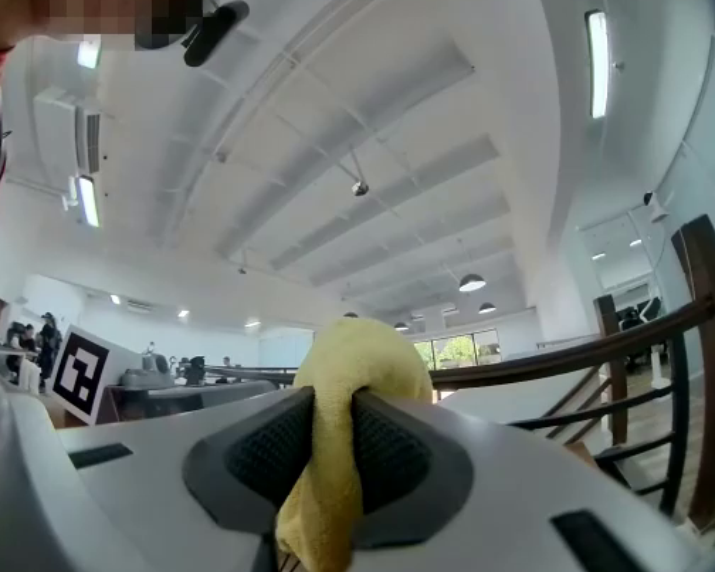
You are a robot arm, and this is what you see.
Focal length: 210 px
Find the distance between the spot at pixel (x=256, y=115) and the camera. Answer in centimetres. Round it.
177 cm from the camera.
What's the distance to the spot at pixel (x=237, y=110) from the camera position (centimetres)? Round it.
Its depth is about 161 cm.
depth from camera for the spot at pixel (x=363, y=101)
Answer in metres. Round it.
It's about 2.02 m away.
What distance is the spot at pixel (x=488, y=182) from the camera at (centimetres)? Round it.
333 cm from the camera.
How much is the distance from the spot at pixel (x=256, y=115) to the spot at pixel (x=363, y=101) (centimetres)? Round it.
Estimated: 124 cm.
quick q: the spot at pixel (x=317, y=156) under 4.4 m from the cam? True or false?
true
